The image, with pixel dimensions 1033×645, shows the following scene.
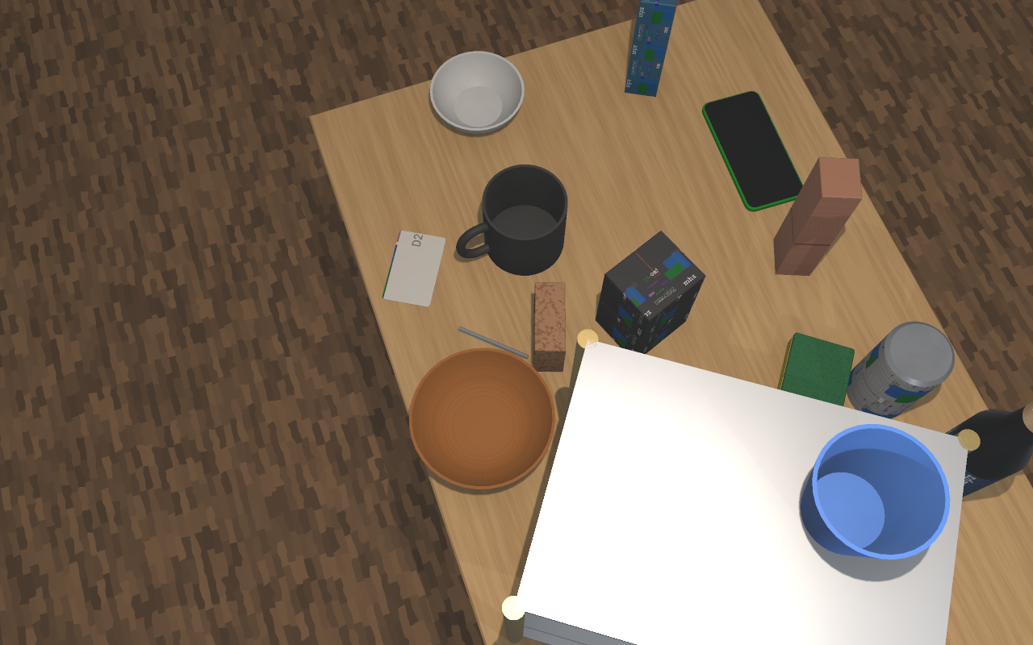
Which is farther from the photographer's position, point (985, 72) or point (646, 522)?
point (985, 72)

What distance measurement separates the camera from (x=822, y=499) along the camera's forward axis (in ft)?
2.27

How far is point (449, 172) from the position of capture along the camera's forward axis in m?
1.12

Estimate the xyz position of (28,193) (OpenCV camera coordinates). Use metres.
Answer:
(-1.000, -0.266, 1.978)

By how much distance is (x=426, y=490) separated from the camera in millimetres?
1753

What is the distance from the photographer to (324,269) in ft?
6.28

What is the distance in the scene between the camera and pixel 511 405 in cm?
101.4

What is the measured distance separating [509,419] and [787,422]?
35.8 cm

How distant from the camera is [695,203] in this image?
3.629ft

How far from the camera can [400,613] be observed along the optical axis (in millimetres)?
1674

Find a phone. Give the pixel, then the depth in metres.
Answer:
(752, 151), 1.122 metres

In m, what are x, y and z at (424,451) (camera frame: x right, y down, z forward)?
(-0.093, 0.130, 0.967)

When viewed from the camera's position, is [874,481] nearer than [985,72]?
Yes

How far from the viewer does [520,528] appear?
97.1 cm

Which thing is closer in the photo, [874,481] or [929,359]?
[874,481]

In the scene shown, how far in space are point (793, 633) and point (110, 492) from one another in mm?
1433

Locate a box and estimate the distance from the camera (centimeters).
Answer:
(648,294), 93.0 centimeters

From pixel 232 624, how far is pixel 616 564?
118.9 centimetres

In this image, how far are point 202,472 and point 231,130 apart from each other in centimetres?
73.2
